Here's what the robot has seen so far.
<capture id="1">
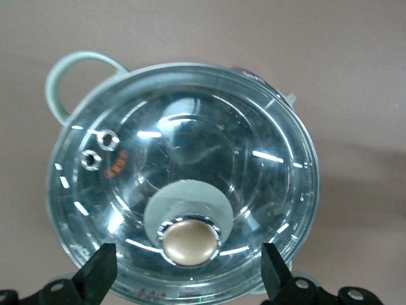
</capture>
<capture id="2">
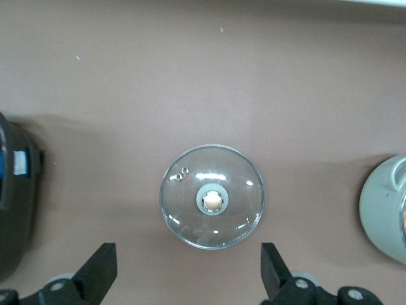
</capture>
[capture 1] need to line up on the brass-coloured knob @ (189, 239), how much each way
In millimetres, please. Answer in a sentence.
It needs 1 millimeter to the left and 3 millimeters up.
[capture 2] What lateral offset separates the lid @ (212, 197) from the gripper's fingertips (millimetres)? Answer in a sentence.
It comes to 26 millimeters to the right.
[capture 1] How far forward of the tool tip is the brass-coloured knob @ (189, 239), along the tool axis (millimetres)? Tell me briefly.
Approximately 7 millimeters.
